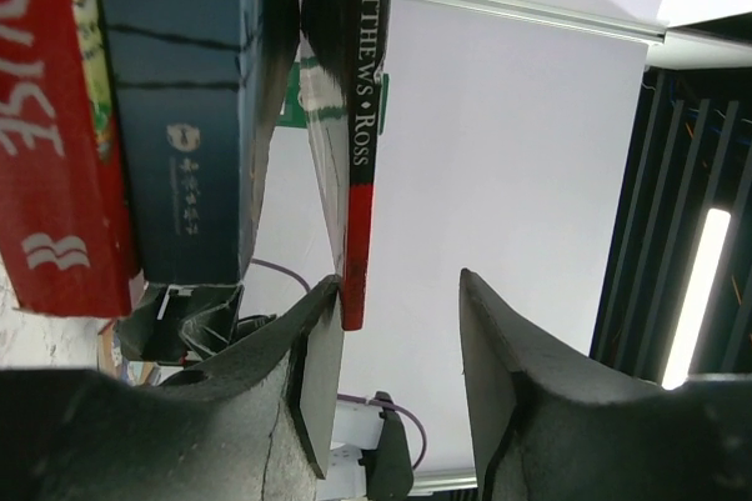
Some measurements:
camera to the dark-spined book near (361,145) distance pls
[inches] Leave out the unit.
3.4
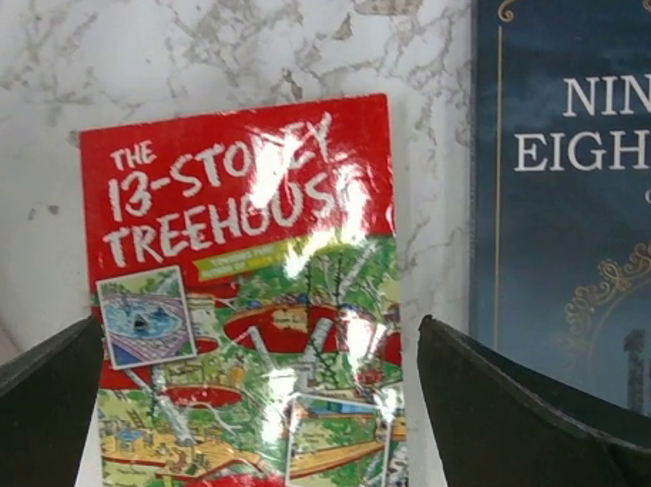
camera to the red book near (247,341) distance pls
[inches] Leave out the unit.
8.7
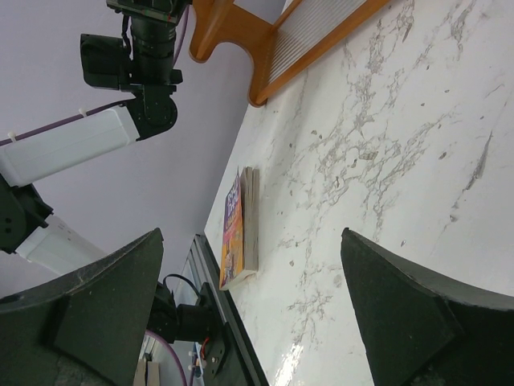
camera to the yellow-purple book near (238,233) distance pls
[inches] Leave out the unit.
21.1
